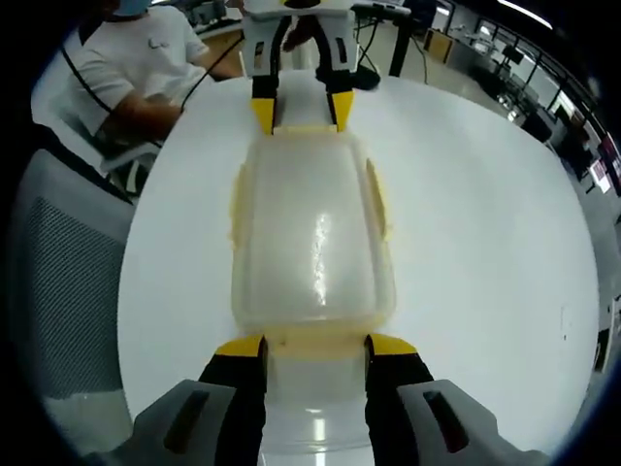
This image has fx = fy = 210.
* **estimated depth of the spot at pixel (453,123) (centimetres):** 22.7
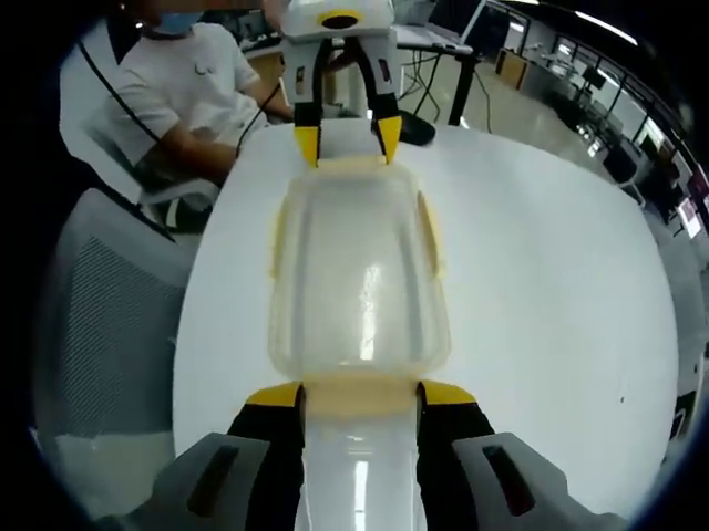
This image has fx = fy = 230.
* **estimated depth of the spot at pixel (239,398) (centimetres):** 17.4
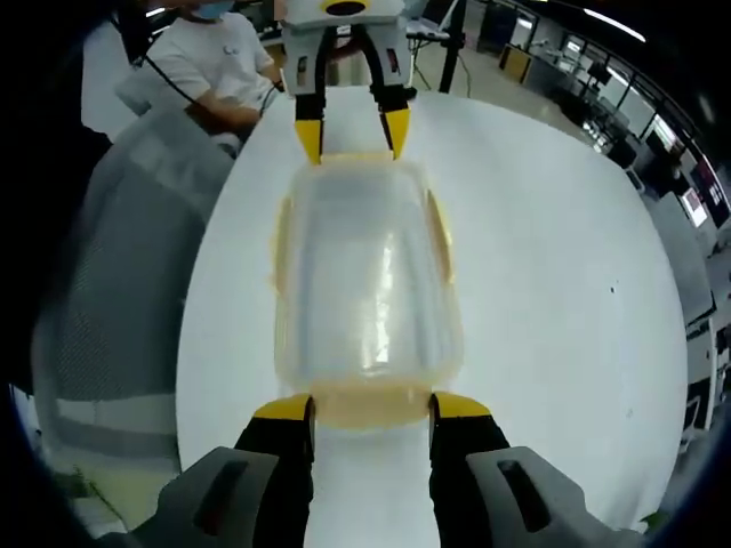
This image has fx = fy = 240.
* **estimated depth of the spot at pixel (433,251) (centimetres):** 22.2
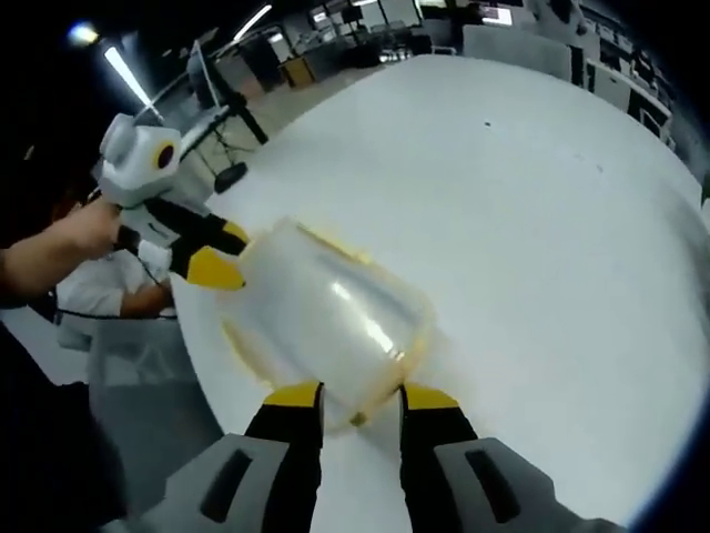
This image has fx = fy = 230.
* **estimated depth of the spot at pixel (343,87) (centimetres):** 268.2
